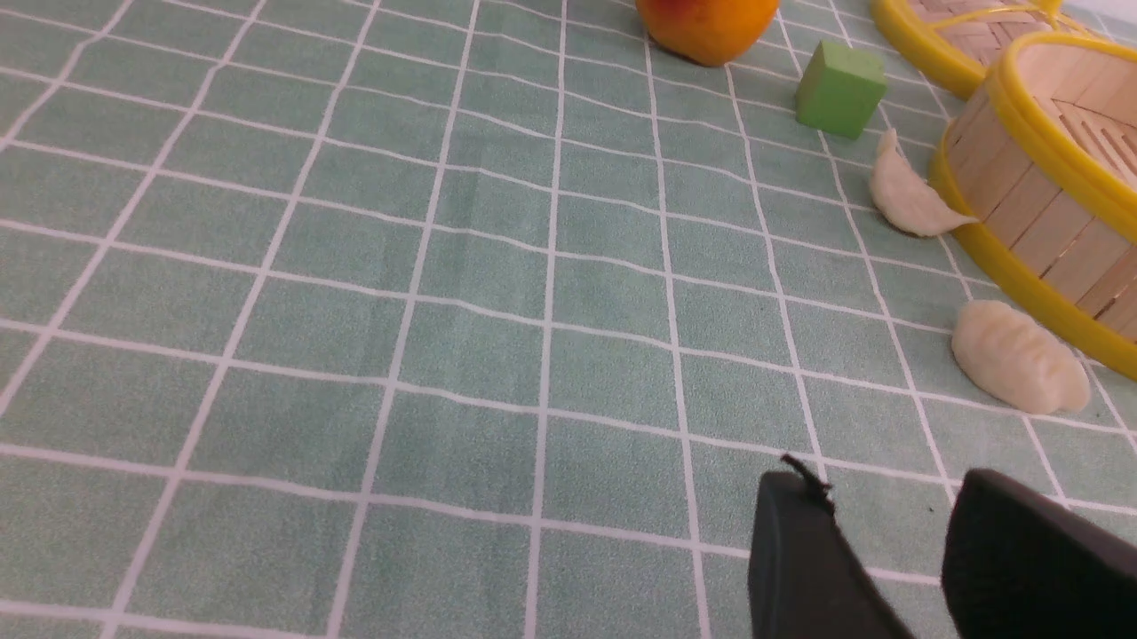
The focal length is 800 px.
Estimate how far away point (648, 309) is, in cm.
30.3
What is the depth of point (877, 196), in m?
0.398
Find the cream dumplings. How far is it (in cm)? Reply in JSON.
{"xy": [910, 195], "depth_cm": 39.0}
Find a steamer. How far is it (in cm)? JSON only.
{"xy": [1040, 222], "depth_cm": 36.0}
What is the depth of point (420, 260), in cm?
28.6
